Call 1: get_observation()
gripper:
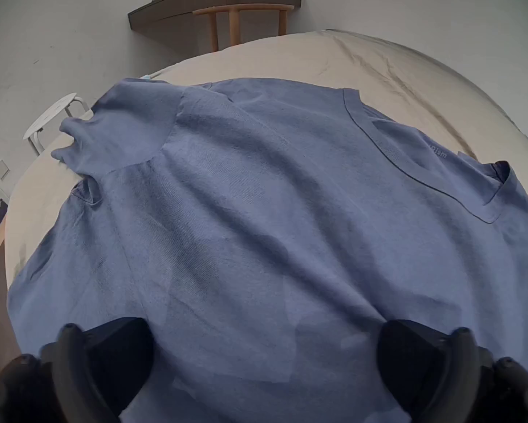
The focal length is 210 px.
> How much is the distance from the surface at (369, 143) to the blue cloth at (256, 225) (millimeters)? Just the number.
150
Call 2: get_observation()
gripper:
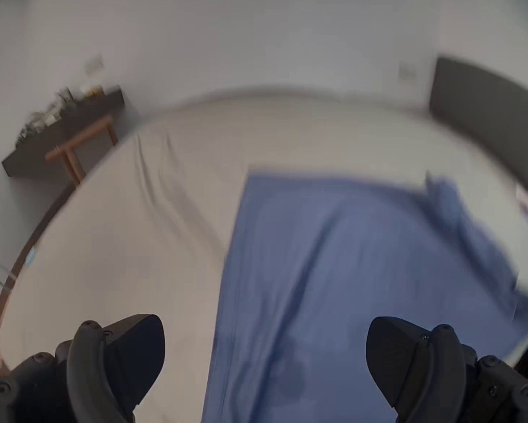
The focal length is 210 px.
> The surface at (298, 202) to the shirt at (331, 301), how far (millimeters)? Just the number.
210
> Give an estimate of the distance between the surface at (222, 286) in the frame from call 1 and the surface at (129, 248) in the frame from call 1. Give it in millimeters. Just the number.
83
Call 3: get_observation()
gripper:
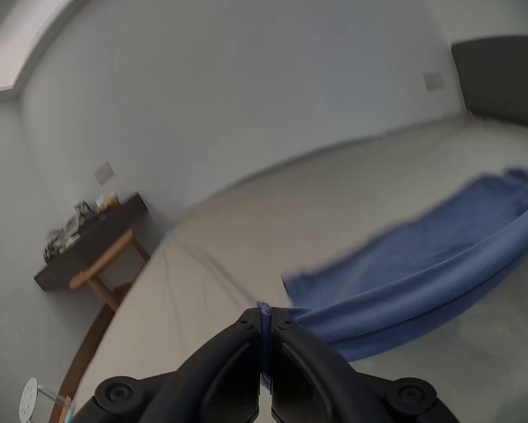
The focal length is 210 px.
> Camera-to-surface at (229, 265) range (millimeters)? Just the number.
501
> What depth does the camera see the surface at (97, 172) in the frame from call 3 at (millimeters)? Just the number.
1130
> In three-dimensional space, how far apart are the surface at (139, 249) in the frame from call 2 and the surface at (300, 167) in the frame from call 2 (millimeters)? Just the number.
412
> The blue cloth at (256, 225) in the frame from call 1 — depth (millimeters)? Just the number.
139
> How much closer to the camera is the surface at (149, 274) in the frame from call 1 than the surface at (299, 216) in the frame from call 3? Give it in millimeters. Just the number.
446
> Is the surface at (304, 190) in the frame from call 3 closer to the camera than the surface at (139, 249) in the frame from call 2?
no
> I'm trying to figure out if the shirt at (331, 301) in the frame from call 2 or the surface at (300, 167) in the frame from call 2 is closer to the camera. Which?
shirt at (331, 301) in the frame from call 2
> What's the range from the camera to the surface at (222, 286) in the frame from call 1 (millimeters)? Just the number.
121
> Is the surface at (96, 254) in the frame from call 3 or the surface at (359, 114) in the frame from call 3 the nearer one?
surface at (96, 254) in the frame from call 3
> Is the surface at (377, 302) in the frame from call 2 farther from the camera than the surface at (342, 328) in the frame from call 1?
yes
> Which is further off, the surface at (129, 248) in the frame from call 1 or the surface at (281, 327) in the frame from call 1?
surface at (129, 248) in the frame from call 1
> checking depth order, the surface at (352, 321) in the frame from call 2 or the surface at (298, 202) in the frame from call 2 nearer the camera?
surface at (352, 321) in the frame from call 2
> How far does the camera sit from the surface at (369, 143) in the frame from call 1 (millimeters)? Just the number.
192
